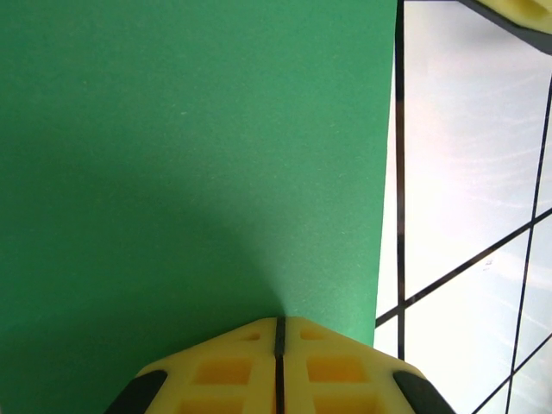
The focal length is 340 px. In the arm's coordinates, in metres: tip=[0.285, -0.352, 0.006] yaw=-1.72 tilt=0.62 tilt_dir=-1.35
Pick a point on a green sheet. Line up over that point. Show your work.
Green sheet: pixel (192, 144)
Going straight down, the gripper lands at: (279, 333)
Offset right in the image: about -0.021 m
Offset up in the image: about 0.052 m
Image right, in the arm's axes = (cos(yaw), sin(yaw)) = (cos(-1.72), sin(-1.72)) = (-0.149, -0.989)
Image up, in the arm's axes = (-sin(yaw), cos(yaw)) = (0.989, -0.149)
Move = offset right * image right + offset up * image up = -0.021 * (-0.149, -0.989) + 0.052 * (0.989, -0.149) = (0.055, 0.013) m
New position = tip + move = (0.285, -0.352) + (0.055, 0.013) = (0.340, -0.339) m
Distance to move = sqrt(0.055^2 + 0.013^2) = 0.057 m
Lined up already (within 0.02 m)? 0.057 >= 0.02, so no
